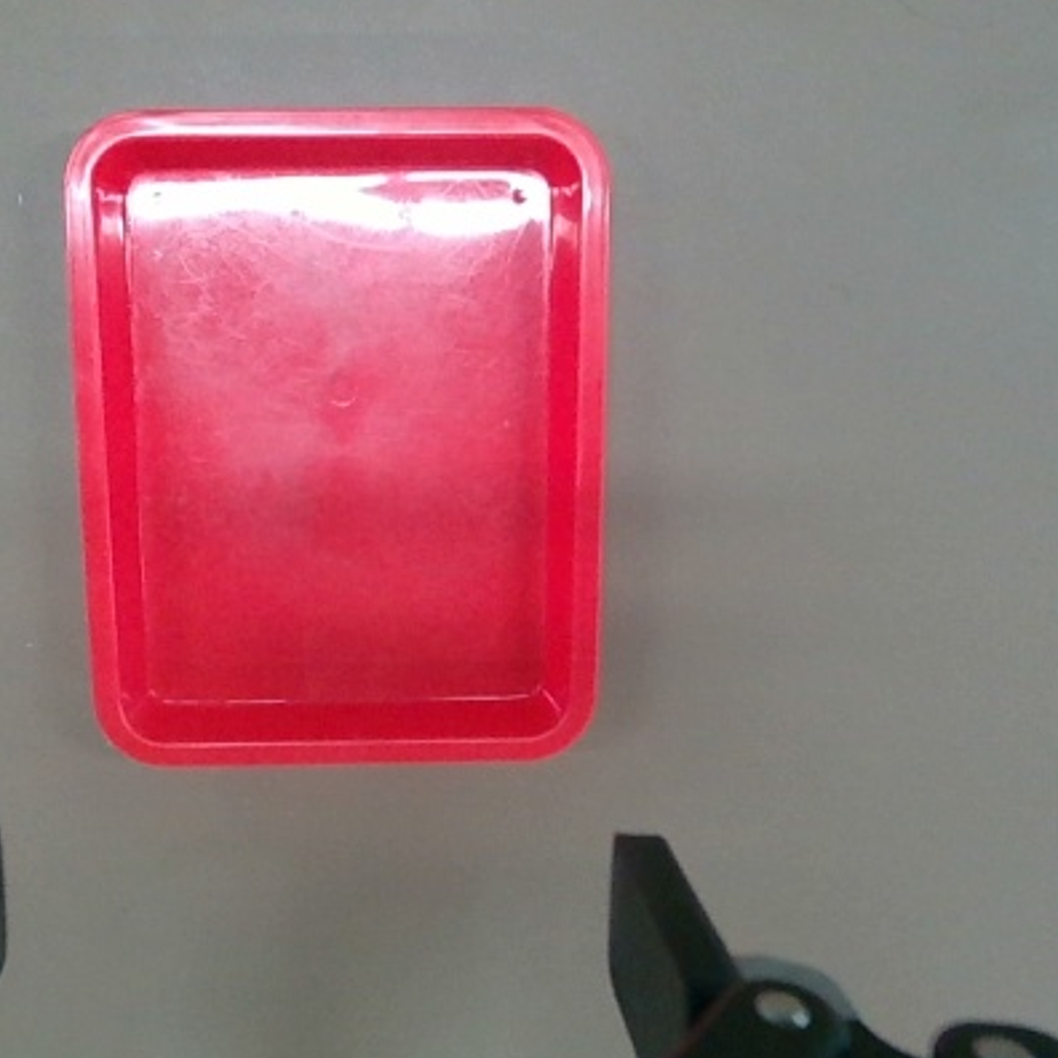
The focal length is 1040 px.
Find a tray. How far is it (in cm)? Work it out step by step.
Pixel: (340, 308)
Edges: (336, 114), (343, 760)
Size in the image = √((343 − 336)² + (760 − 114)²) = 646 px
Actual size ≈ 32.9 cm
Distance = focal length × actual size / size in the image = 1040 × 32.9 / 646 = 53.0 cm
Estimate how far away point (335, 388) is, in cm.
54.4
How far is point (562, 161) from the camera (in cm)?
50.9
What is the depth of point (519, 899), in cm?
59.5
